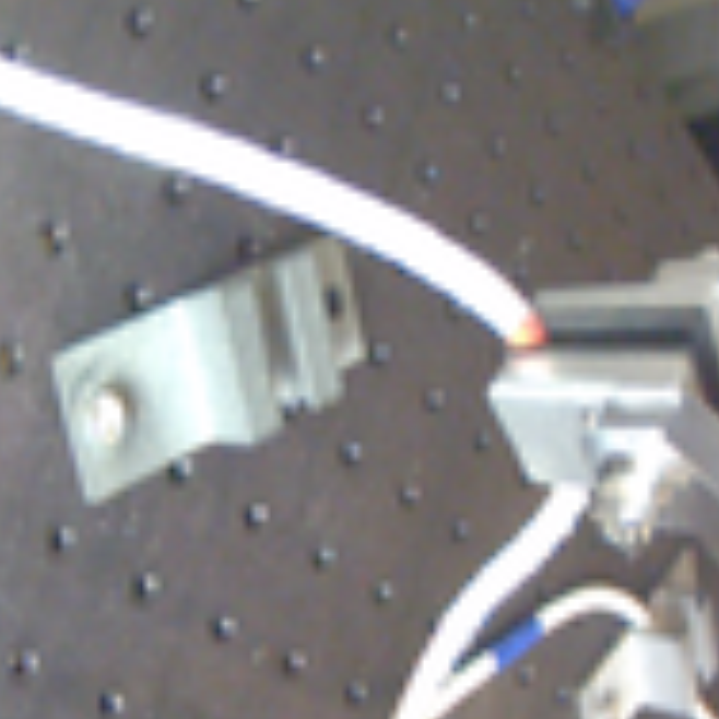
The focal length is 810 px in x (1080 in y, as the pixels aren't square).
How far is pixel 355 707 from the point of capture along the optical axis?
0.24 m

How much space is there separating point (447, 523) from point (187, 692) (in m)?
0.10

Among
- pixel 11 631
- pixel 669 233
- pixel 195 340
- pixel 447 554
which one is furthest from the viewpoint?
pixel 669 233

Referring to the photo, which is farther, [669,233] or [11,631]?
[669,233]

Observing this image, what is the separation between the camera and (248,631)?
219 millimetres

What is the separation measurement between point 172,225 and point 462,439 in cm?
11.3

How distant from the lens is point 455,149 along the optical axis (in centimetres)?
26.9

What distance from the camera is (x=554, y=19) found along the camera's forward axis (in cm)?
30.4

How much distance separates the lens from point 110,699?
196 millimetres

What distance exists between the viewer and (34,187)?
18.6 cm

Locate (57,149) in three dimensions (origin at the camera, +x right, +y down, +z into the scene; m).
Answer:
(-0.074, -0.039, 0.189)

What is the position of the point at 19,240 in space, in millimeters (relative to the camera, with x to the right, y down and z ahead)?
(-81, -22, 183)

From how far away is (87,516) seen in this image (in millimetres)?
193

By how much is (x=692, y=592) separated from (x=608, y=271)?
12.4 cm

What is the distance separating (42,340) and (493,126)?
0.17 m

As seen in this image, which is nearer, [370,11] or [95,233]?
[95,233]

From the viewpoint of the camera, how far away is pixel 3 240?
181 millimetres
